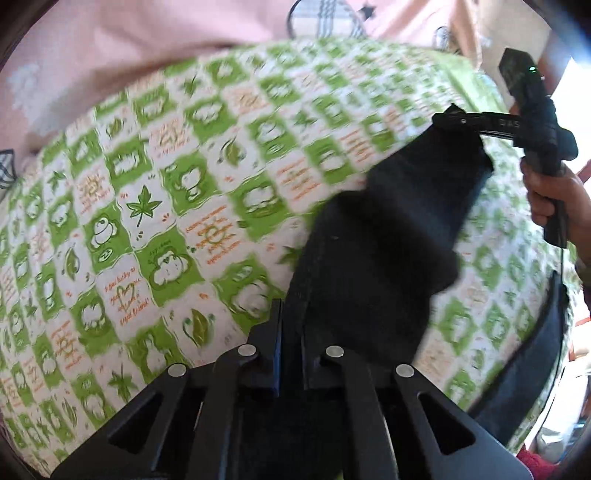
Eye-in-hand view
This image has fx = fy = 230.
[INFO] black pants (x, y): column 388, row 258
